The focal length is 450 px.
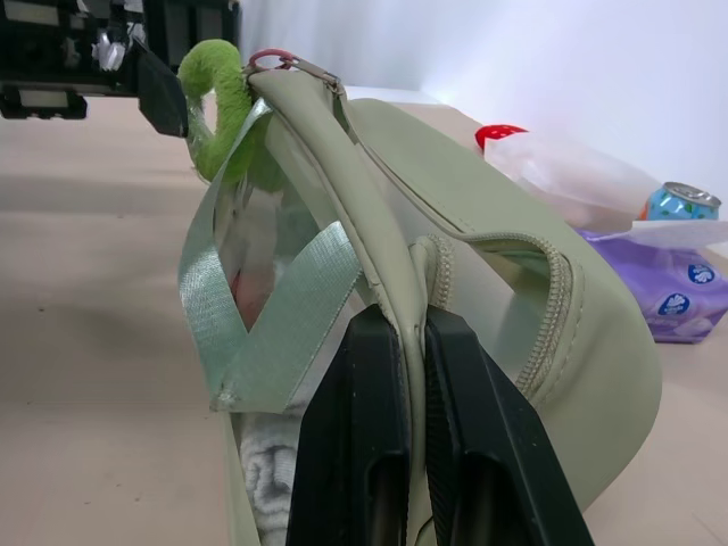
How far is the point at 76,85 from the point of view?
21.1cm

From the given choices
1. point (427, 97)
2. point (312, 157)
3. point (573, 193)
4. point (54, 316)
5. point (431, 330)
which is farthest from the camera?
point (427, 97)

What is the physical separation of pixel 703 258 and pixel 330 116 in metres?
0.355

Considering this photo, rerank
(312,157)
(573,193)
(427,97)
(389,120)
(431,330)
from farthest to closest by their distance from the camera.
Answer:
(427,97) > (573,193) > (389,120) > (312,157) > (431,330)

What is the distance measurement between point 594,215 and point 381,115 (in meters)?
0.390

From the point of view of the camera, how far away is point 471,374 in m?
0.070

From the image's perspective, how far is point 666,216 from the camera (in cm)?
42.4

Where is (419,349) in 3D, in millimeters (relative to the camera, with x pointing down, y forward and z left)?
(14, 80, -11)

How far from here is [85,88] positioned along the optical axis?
0.700 ft

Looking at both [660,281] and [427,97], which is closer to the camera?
[660,281]

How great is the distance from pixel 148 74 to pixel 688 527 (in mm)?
340

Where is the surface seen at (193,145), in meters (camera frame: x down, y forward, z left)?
(-0.062, 0.217, 0.081)

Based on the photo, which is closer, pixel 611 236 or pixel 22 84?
pixel 22 84

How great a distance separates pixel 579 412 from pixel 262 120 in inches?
6.04

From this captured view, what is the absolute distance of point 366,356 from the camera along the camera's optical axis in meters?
0.071

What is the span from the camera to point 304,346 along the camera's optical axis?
0.112m

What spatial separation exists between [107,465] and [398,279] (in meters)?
0.191

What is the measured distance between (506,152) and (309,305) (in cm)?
48.7

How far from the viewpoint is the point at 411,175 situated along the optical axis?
149 millimetres

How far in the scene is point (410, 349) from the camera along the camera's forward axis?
7.9 centimetres

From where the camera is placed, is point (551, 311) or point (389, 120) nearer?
point (551, 311)

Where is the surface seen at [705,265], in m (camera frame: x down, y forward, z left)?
(-0.005, 0.350, -0.274)

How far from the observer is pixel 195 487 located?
0.202 meters
